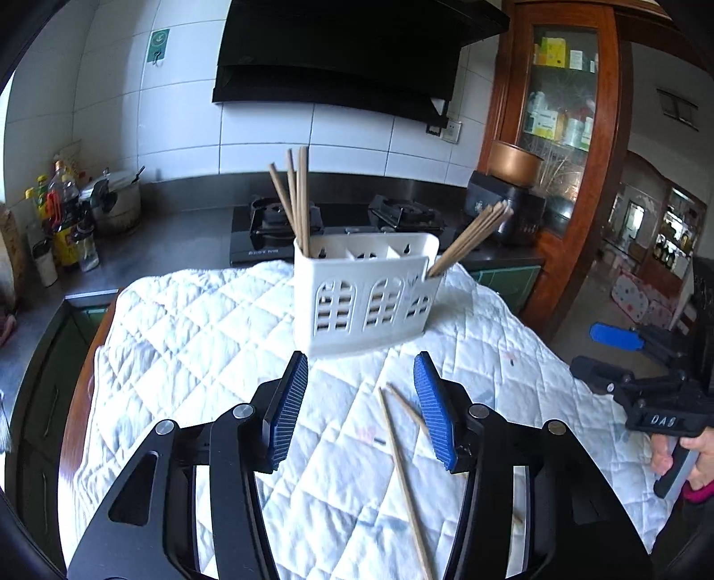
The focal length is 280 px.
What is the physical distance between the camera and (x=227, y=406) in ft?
0.855

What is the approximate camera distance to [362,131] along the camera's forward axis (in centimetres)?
94.9

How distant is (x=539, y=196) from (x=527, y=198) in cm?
10.3

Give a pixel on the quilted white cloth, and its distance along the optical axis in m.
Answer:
[201, 339], 0.334 m

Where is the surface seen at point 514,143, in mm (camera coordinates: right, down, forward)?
(730, -686, 1023)

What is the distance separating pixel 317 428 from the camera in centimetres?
26.2

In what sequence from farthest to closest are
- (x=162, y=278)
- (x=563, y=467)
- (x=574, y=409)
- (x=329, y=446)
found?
(x=162, y=278)
(x=574, y=409)
(x=329, y=446)
(x=563, y=467)

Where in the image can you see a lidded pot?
(116,201)

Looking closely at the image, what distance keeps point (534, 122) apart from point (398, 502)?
1433 mm

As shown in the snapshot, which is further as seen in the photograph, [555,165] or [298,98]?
[555,165]

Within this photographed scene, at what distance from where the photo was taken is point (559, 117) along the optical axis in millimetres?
789

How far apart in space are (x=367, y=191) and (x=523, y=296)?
2.563 feet

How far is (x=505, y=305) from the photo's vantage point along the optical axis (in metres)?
0.515

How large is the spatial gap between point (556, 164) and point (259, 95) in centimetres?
120.3

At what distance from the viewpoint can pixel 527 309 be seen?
3.541 feet

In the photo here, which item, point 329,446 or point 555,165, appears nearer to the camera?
point 329,446

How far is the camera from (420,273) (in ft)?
1.088

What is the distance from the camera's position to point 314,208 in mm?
749

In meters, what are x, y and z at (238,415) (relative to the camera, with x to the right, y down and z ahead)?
(-0.037, 0.038, 0.071)
